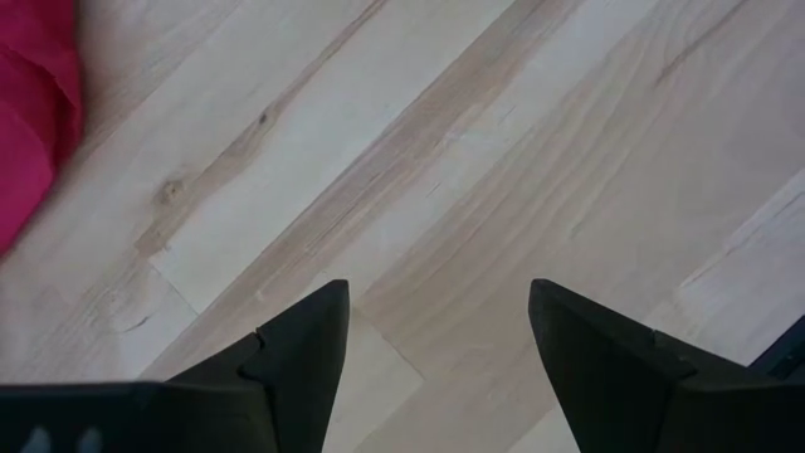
Does reaching the red cloth at 40,82 mean moving the hand left or right? Answer in a sentence.
From the hand's current position, the red cloth at 40,82 is to the left.
Find the gripper-frame vertical offset from the pointing axis to the red cloth at 40,82. Answer in a sentence.
Seen from the wrist camera, the red cloth at 40,82 sits off the gripper axis vertically, at 2.2 inches up.
i need the depth for the red cloth at 40,82
Answer in a sentence.
The red cloth at 40,82 lies at roughly 6.9 inches from the camera.
